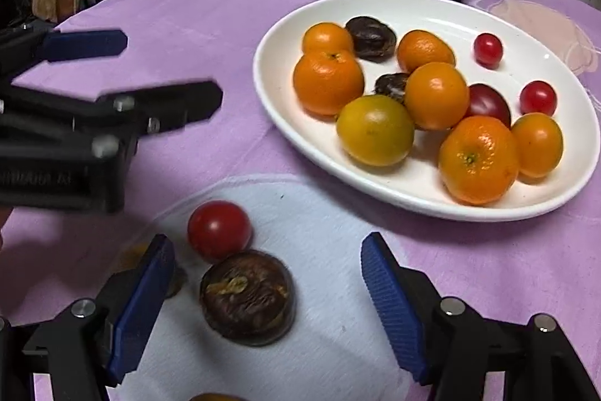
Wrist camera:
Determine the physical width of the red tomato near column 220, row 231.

1.2 inches.

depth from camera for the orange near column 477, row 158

5.5 inches.

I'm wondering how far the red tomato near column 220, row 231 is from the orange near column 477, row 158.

4.9 inches.

